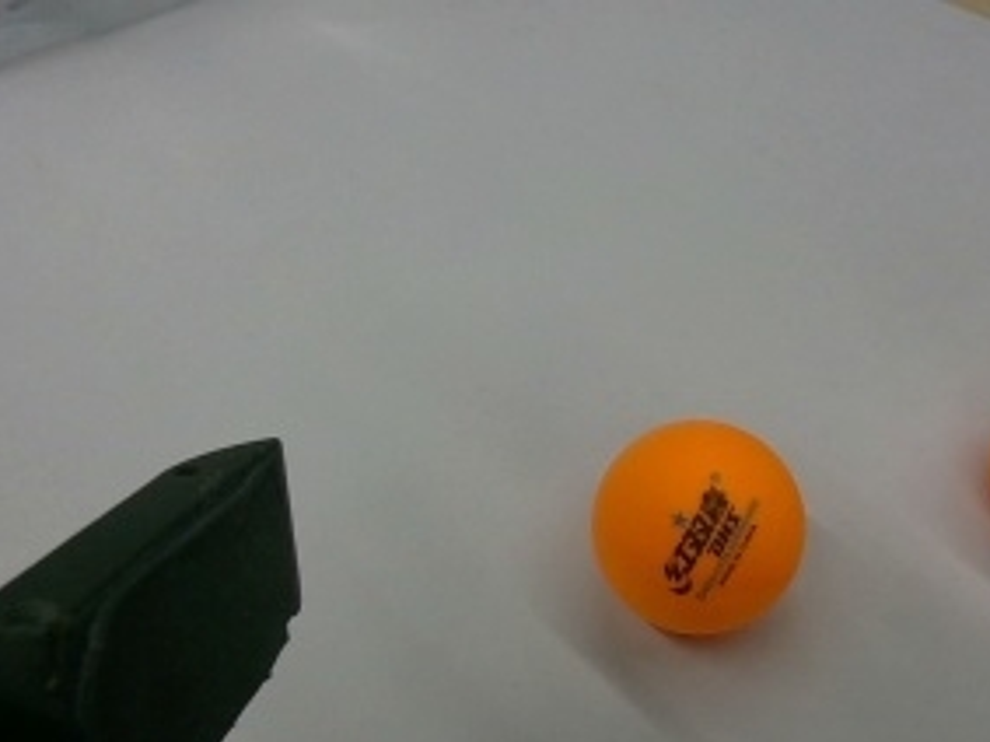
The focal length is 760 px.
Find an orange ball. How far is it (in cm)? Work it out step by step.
Pixel: (697, 505)
Edge pixels: (697, 421), (697, 635)
Size in the image = 635 - 421 = 214 px
Actual size ≈ 3.8 cm
Depth = focal length * actual size / size in the image = 760 * 3.8 / 214 = 13.5 cm
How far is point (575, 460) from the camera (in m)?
0.173
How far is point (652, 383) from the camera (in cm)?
18.7
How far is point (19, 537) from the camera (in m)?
0.155
